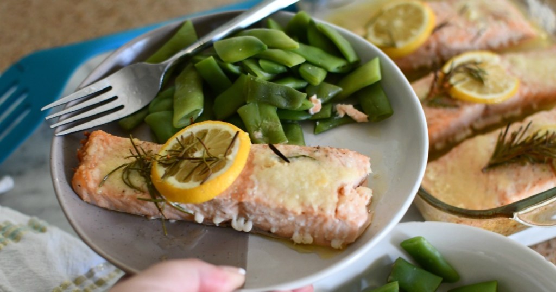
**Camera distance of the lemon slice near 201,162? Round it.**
~36 centimeters.

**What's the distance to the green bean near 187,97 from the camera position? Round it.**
~41 centimeters.

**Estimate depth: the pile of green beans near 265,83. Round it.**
~41 centimeters.

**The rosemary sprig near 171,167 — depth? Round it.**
~37 centimeters.

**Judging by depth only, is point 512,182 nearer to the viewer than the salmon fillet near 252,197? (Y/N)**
N.

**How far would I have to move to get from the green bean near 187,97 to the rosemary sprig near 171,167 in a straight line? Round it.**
~6 centimeters.

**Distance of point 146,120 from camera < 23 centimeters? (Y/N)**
N.

